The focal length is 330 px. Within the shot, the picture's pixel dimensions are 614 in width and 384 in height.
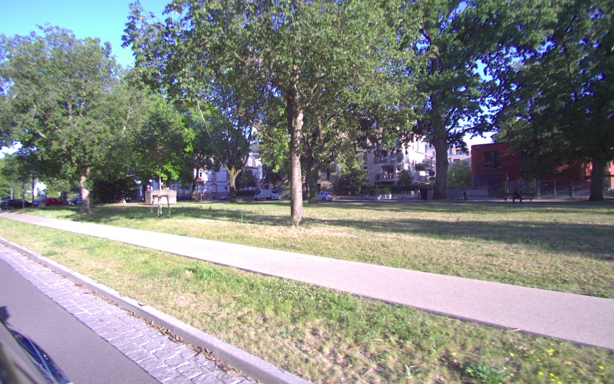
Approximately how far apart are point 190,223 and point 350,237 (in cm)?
758

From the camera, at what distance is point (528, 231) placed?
8929 millimetres

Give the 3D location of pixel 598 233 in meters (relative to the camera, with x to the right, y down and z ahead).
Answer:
(6.89, 0.94, 7.95)

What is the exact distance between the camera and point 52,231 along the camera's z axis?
44.5 ft

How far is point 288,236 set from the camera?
921 cm

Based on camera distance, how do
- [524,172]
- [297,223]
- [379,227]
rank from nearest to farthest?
[379,227]
[297,223]
[524,172]

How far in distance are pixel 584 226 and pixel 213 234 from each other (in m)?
11.0

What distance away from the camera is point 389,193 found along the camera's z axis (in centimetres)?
5620

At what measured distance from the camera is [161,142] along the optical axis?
17246 millimetres

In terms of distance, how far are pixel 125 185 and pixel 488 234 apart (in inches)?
2082

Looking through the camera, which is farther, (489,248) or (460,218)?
(460,218)

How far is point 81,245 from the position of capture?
9.45 meters

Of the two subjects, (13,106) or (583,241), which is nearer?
(583,241)

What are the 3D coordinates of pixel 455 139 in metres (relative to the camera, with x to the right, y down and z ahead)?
(12.96, -4.44, 29.11)

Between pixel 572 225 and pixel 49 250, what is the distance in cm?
1505

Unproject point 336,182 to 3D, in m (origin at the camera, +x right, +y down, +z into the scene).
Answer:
(4.95, -1.47, 55.16)

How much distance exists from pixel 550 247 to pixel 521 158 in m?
52.2

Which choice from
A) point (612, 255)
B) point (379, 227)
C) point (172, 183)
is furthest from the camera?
point (172, 183)

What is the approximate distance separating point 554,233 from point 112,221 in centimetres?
1796

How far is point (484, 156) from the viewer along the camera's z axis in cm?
5302

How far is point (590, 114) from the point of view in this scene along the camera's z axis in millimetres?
22883

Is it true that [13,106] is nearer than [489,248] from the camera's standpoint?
No

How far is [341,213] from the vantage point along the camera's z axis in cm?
1798
